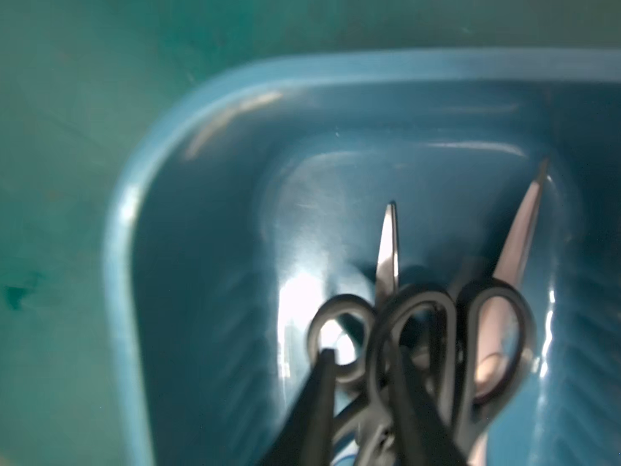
Prompt: How far to go forward till I'm level with the glossy round-cornered blue storage box near <272, 220>?
Response: 5 centimetres

Prompt: The glossy round-cornered blue storage box near <272, 220>, left or right of the fingertips, and how much?
Response: left by 4 centimetres

Prompt: How far left or right of the fingertips is the black scissors near <467, 378>?
Response: right by 4 centimetres

Prompt: From what the wrist cam shows, up or down to be dead-on the glossy round-cornered blue storage box near <272, 220>?
Response: up

